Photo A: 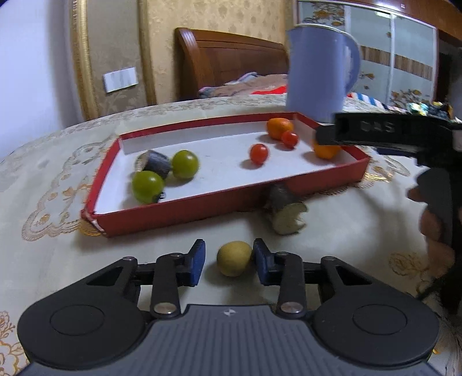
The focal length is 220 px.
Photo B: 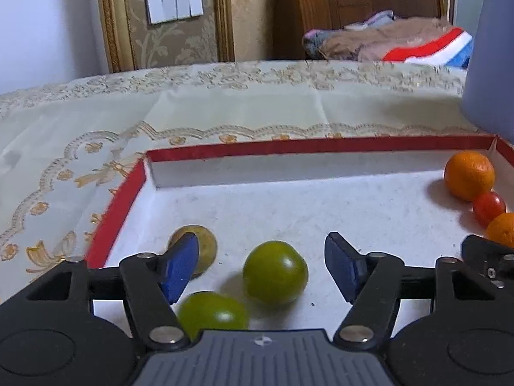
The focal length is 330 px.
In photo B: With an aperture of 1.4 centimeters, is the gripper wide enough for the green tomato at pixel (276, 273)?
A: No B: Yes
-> A
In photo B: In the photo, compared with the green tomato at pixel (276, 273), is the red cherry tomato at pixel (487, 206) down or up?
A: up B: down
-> A
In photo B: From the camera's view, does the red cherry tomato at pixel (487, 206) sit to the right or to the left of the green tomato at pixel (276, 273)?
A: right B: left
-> A
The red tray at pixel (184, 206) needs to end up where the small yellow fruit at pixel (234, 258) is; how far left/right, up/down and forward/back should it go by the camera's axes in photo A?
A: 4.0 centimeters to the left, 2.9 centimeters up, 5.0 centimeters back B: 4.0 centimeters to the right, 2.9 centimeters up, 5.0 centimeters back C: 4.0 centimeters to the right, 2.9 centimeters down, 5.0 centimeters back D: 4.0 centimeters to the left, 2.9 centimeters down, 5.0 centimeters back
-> C
